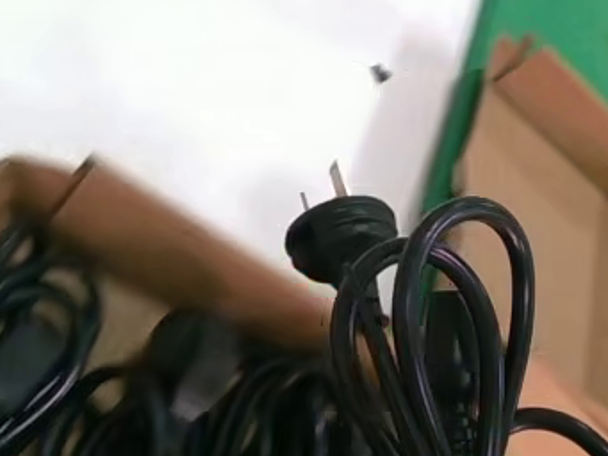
Of the spot at [163, 24] and the spot at [118, 287], the camera is closer to the spot at [118, 287].
Of the spot at [22, 246] and the spot at [323, 38], the one nearer the lens is the spot at [22, 246].
The camera sees the spot at [207, 138] at a depth of 38 centimeters.
The 3D distance between the spot at [197, 399] and the spot at [323, 38] comes to 27 centimeters.
The spot at [197, 399] is at a depth of 28 centimeters.
